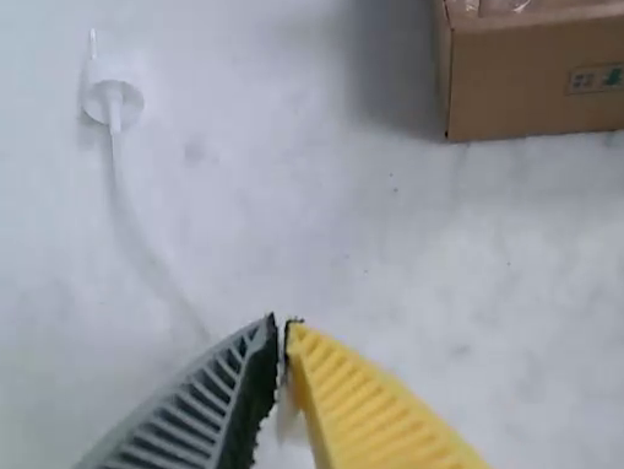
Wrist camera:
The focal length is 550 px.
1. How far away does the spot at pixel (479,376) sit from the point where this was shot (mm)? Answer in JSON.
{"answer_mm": 173}
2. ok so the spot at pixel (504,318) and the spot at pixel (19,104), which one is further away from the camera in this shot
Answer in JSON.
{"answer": "spot at pixel (19,104)"}
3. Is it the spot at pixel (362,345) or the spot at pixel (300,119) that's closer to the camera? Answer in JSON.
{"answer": "spot at pixel (362,345)"}
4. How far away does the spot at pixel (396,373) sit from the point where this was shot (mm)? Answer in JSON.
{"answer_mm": 177}
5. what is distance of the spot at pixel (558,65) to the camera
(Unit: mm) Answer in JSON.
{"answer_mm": 174}
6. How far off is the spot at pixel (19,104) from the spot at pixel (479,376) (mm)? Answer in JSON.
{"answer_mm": 230}
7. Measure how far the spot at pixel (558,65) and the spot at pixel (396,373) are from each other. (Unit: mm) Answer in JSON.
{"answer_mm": 110}
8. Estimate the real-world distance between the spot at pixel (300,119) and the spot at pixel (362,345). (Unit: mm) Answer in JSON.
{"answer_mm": 98}
